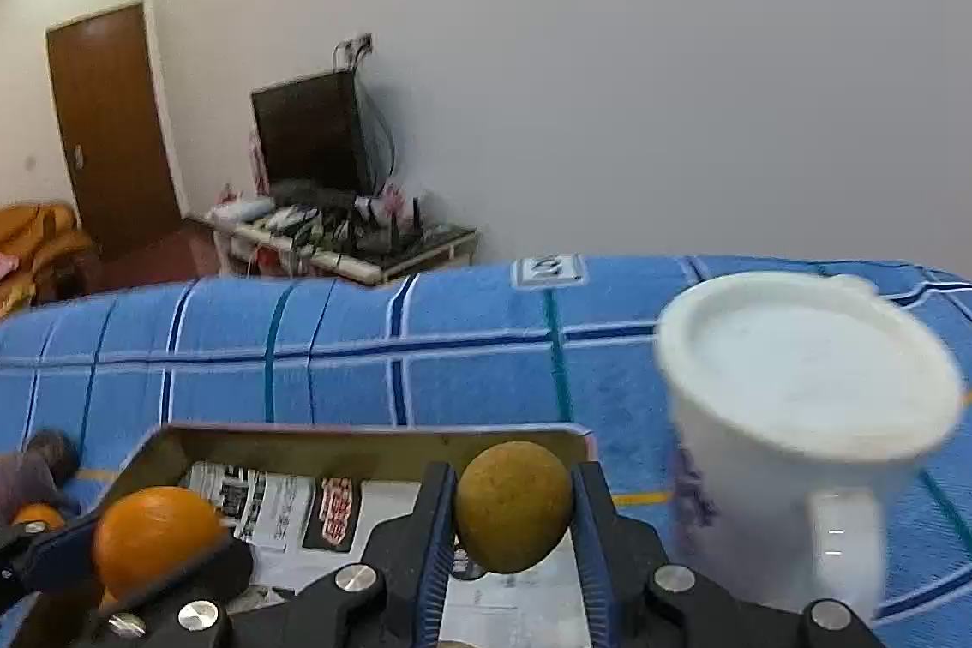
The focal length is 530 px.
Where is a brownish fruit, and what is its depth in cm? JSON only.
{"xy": [513, 500], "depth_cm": 10.6}
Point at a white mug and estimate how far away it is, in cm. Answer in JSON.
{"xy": [809, 395], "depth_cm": 12.7}
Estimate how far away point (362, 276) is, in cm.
135.6
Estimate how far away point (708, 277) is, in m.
0.262
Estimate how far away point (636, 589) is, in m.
0.078
